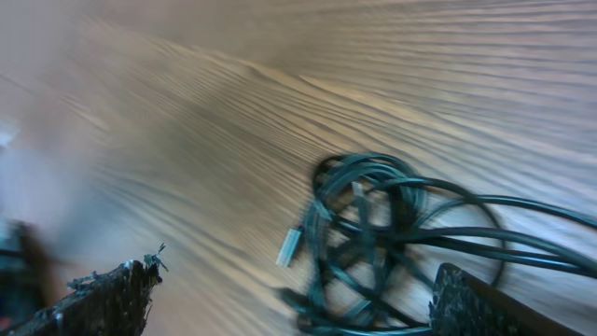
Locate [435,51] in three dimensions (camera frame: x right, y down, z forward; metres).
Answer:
(0.108, -0.089, 0.233)

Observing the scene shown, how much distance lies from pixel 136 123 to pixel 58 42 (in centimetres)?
55.6

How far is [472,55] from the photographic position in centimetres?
21.7

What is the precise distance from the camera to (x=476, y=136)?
0.642 feet

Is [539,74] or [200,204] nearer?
[539,74]

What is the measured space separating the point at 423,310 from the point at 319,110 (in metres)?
0.171

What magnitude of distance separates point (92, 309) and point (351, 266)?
165 millimetres

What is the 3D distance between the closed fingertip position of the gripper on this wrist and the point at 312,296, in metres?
0.128

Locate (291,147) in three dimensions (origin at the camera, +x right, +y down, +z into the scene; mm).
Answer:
(-4, -17, 269)

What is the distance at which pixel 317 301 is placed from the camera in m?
0.206

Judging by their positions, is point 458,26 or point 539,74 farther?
point 458,26

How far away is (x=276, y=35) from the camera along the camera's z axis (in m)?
0.339

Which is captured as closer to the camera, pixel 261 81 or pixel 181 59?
pixel 261 81

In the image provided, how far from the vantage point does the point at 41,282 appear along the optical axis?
0.382 metres

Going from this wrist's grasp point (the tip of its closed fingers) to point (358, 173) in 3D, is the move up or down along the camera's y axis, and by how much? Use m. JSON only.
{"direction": "up", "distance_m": 0.030}

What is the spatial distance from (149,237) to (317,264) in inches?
7.95

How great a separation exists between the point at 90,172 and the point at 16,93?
0.514 meters

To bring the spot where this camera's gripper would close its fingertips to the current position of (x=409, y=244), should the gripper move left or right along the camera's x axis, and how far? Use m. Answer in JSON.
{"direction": "right", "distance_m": 0.072}

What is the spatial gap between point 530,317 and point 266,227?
8.02 inches

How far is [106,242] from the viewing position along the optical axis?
1.172 feet

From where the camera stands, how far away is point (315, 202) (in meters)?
0.230

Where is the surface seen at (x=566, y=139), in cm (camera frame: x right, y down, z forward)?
(15.5, -1.5, 17.1)

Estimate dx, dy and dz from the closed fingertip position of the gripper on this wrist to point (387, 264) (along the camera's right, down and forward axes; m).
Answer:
(0.059, 0.028, 0.098)

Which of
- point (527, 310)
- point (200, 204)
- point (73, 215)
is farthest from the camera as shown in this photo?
point (73, 215)

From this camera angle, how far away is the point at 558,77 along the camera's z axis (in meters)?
0.185

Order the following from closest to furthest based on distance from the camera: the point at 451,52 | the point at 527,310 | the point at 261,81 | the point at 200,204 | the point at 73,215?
the point at 527,310
the point at 451,52
the point at 200,204
the point at 261,81
the point at 73,215

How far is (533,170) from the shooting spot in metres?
0.174
